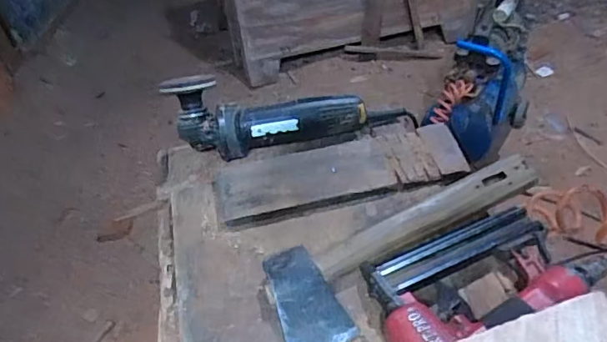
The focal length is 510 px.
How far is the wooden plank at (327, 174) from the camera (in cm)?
65.3
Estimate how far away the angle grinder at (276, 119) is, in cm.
70.6
